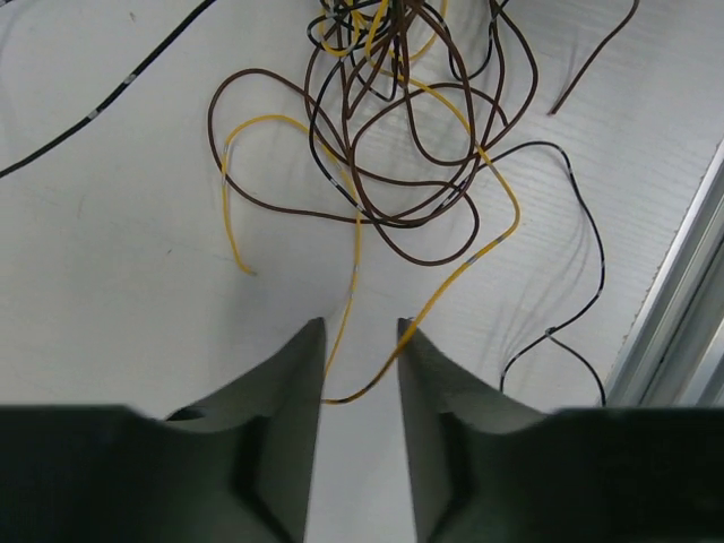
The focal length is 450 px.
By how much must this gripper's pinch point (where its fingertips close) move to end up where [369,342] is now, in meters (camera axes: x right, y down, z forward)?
(0.004, 0.014, 0.068)

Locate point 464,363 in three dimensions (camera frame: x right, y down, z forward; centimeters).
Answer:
(5.0, 4.2, 22.2)

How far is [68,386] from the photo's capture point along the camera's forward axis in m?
0.220

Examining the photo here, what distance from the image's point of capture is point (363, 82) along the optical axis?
185mm

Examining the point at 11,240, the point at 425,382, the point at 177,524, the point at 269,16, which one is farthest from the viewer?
the point at 11,240

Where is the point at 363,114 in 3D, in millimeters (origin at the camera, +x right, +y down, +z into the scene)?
(0, -70, 191)

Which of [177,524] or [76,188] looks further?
[76,188]

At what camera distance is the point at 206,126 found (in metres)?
0.190

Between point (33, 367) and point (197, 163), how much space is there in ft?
0.434

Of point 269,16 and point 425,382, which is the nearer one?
point 425,382

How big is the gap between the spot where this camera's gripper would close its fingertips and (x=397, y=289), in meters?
0.065

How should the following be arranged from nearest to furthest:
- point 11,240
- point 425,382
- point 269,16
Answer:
1. point 425,382
2. point 269,16
3. point 11,240

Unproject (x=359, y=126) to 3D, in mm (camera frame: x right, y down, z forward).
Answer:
(-2, -66, 192)

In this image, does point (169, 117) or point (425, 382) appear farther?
point (169, 117)

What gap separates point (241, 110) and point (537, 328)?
0.171 meters

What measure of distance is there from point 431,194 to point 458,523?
0.151m

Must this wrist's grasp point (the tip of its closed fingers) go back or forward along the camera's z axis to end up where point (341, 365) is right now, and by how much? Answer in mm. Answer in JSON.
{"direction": "forward", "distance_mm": 71}

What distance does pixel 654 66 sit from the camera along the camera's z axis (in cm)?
18.8

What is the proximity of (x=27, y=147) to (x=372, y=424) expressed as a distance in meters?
0.204

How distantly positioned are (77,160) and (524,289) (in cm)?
21.1

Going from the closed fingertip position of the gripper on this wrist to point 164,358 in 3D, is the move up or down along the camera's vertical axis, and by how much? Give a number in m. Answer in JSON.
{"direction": "down", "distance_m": 0.022}

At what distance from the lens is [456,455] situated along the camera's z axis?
65mm

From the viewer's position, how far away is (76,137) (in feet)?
0.623

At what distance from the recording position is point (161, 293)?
0.209m

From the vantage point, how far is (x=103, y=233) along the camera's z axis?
0.201m

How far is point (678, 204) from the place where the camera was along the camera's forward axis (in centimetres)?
20.4

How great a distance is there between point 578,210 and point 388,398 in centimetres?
12.8
